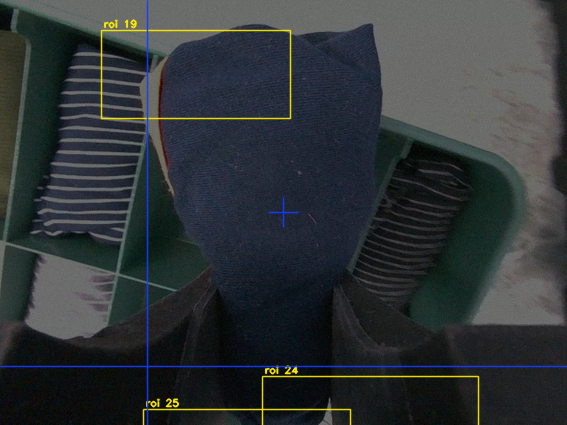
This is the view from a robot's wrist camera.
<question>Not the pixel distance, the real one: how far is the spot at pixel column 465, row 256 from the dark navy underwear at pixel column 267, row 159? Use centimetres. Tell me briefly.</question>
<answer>About 16.4 centimetres, straight-line.</answer>
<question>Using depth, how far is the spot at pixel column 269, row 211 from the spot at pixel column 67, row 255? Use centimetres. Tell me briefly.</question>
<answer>Approximately 16.3 centimetres.</answer>
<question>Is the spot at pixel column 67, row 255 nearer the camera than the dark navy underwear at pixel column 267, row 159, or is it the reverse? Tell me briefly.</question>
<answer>Should be the dark navy underwear at pixel column 267, row 159.</answer>
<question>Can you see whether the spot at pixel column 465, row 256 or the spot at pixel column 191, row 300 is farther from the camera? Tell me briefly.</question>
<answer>The spot at pixel column 465, row 256.</answer>
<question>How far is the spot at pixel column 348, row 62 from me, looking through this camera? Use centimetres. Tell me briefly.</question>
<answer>I'd estimate 9.8 centimetres.</answer>
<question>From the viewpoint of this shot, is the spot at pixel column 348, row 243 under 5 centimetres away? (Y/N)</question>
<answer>N</answer>
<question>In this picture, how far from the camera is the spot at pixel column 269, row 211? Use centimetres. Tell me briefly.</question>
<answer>Close to 9.3 centimetres.</answer>
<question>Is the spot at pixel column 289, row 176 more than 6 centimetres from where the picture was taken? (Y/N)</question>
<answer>Y</answer>
